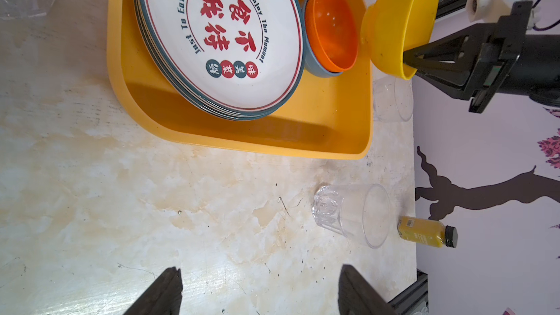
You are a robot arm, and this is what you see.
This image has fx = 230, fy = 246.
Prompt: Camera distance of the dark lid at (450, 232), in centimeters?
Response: Around 48.8 cm.

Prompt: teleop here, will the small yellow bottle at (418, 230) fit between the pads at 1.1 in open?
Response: No.

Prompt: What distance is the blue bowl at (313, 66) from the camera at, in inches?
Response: Around 13.0 in.

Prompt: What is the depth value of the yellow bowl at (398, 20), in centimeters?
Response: Around 23.0 cm.

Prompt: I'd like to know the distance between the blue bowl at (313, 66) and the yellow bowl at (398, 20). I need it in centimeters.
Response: Around 11.8 cm.

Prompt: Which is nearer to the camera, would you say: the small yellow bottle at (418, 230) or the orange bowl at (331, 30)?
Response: The orange bowl.

